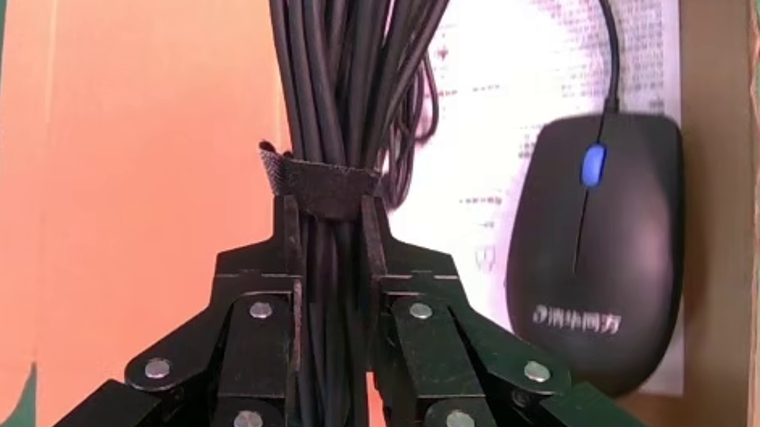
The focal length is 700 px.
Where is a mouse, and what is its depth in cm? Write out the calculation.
Location: (596, 250)
Edges: (511, 247), (683, 258)
Size in pixels = sqrt((683 - 511)**2 + (258 - 247)**2) = 172 px
Physical size ~ 6.0 cm
Distance = focal length * physical size / size in pixels = 700 * 6.0 / 172 = 24.4 cm
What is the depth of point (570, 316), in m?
0.259
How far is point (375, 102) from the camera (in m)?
0.154
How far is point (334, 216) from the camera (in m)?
0.154
